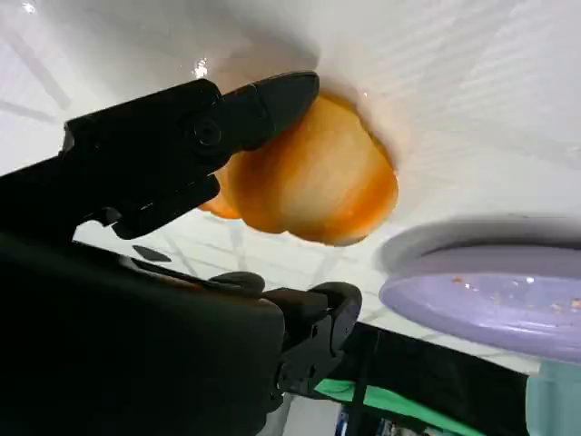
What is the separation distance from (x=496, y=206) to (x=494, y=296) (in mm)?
121

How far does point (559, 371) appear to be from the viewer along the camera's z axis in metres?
0.382

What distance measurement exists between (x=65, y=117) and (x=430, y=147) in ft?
0.618

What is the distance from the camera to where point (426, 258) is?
20.3 centimetres

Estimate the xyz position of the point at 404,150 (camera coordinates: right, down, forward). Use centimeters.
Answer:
(4.5, -2.8, 14.2)

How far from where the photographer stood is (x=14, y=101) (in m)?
0.193

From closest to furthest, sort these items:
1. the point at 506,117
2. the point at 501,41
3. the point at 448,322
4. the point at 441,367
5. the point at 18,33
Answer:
the point at 501,41 → the point at 506,117 → the point at 18,33 → the point at 448,322 → the point at 441,367

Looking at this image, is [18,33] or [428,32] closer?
[428,32]

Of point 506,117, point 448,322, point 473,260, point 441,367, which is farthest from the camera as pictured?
point 441,367

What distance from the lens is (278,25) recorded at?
0.106 m

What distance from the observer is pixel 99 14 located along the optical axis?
4.77 inches

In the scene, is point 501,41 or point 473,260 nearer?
point 501,41

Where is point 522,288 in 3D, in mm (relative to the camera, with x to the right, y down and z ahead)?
(147, 43, 224)

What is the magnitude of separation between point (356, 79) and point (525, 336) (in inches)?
11.09

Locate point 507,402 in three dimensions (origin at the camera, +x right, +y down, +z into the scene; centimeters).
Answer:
(47.2, 39.7, 76.8)

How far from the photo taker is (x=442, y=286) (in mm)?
255

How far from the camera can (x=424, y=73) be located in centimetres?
10.7

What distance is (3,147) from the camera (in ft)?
0.861

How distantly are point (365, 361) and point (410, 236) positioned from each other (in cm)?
58.2

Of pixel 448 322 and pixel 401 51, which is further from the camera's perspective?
pixel 448 322

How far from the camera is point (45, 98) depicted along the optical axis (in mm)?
182

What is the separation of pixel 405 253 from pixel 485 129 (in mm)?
131
